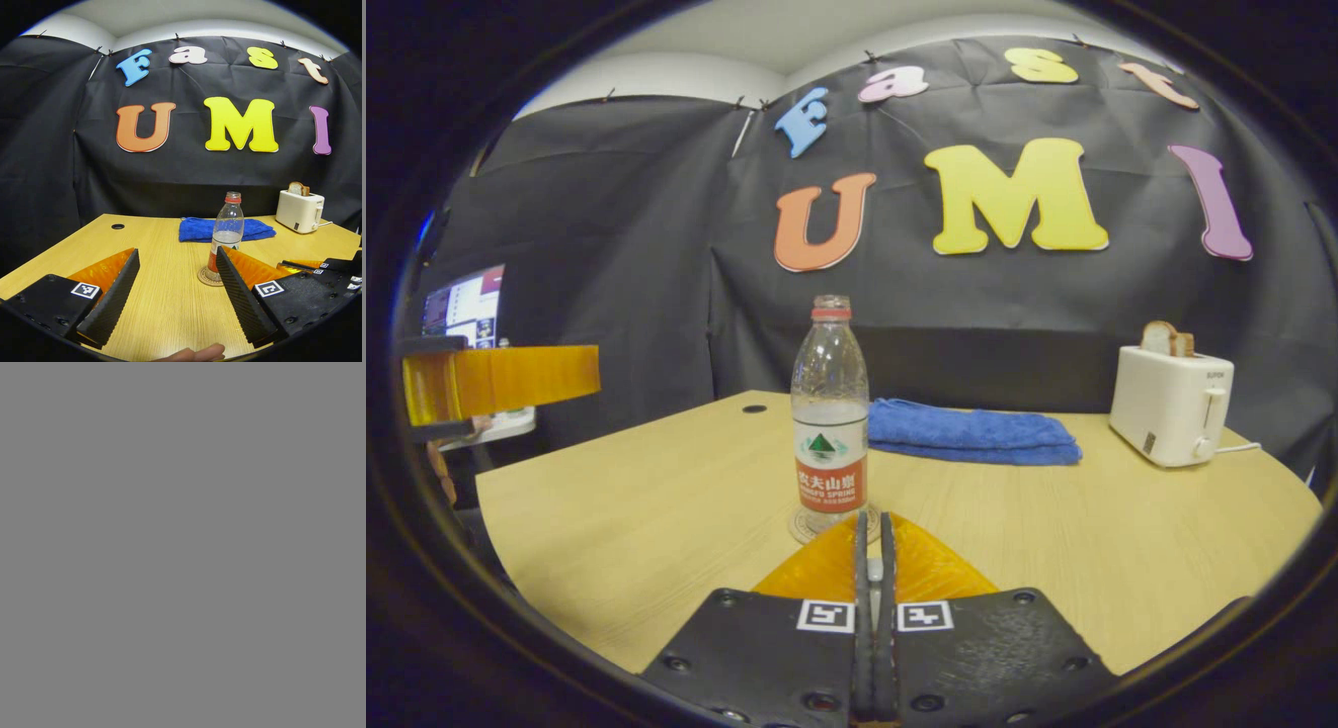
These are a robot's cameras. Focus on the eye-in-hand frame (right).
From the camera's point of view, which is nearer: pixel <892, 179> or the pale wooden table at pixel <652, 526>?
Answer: The pale wooden table at pixel <652, 526>.
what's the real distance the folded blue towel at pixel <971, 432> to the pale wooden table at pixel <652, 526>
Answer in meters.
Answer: 0.409 meters.
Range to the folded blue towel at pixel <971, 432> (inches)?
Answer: 16.3 inches.
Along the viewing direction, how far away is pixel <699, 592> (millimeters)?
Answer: 156 millimeters.
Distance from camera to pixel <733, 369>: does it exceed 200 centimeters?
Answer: No.
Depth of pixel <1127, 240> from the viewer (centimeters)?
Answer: 35.5 centimeters.
